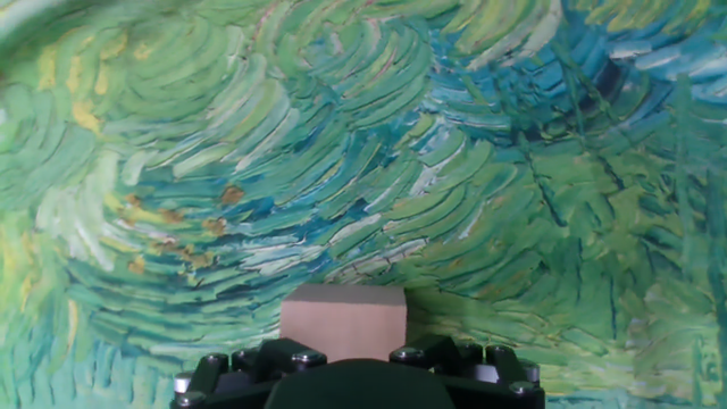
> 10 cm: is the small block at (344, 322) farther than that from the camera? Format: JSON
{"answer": true}
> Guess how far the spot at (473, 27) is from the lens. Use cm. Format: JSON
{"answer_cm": 29}
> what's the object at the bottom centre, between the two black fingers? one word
Block
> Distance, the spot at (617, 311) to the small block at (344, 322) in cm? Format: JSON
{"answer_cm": 15}
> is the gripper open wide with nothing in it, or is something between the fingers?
Something is between the fingers.
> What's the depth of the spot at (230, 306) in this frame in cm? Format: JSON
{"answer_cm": 29}
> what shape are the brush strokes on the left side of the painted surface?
They're mostly curved, forming swirls.
